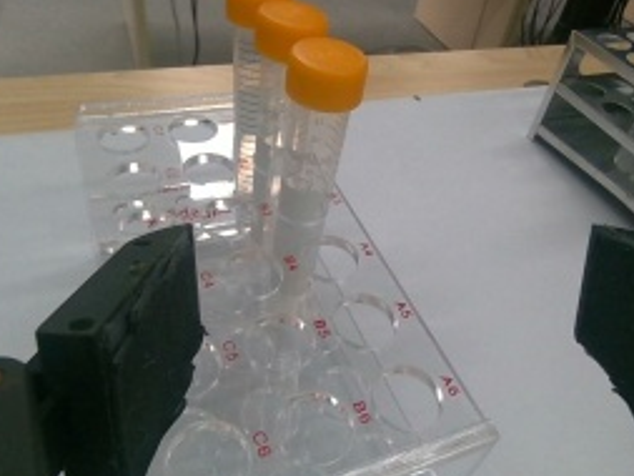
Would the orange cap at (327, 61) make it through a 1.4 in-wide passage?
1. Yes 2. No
1.
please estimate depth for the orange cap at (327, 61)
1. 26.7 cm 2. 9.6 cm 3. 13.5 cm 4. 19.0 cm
3.
